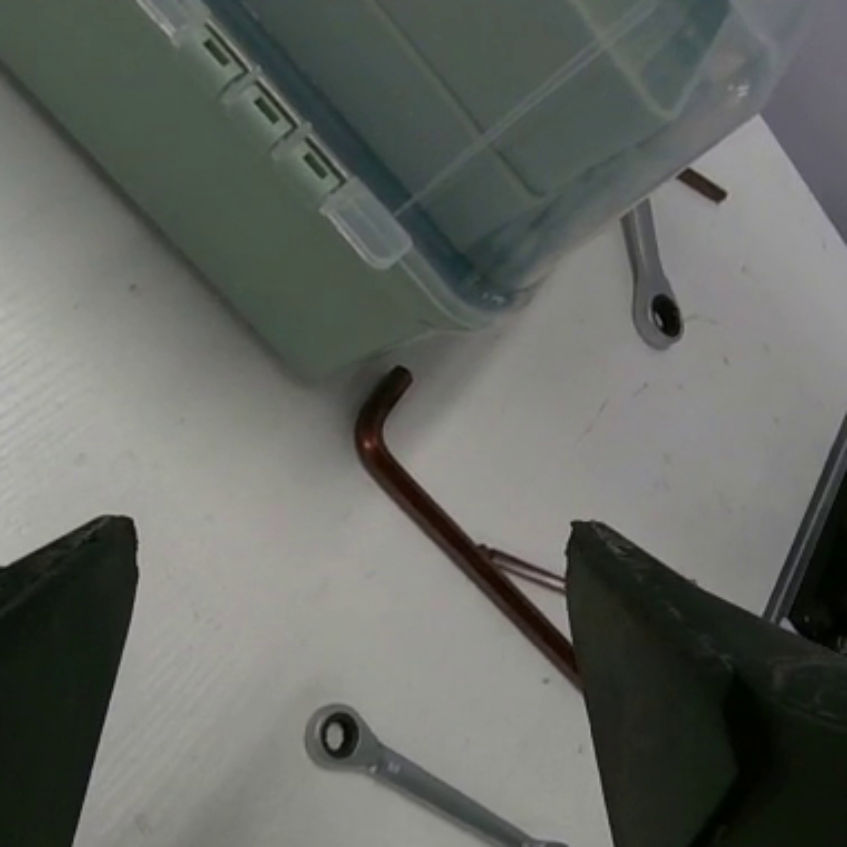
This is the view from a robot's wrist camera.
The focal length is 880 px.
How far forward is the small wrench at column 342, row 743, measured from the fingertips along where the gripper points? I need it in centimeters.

3.8 cm

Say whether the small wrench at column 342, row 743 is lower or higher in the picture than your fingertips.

lower

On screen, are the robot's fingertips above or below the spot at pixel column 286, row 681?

above

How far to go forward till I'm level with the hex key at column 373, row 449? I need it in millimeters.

145 mm

